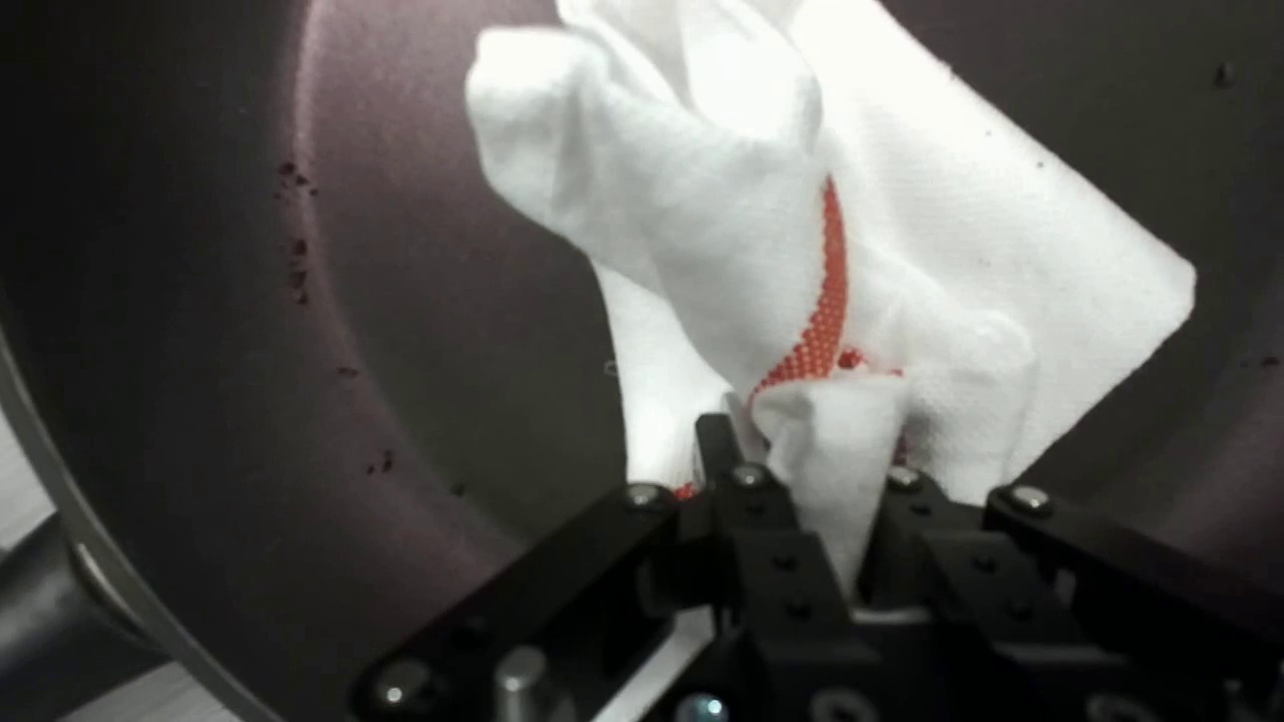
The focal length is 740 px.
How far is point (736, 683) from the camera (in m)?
0.082
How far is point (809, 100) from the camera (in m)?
0.146
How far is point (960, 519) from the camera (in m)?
0.117
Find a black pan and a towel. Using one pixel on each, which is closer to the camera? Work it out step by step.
Black pan: pixel (296, 494), depth ≈ 18.6 cm
Towel: pixel (871, 272), depth ≈ 15.2 cm
Depths: 15.2 < 18.6
Closer to the camera: towel
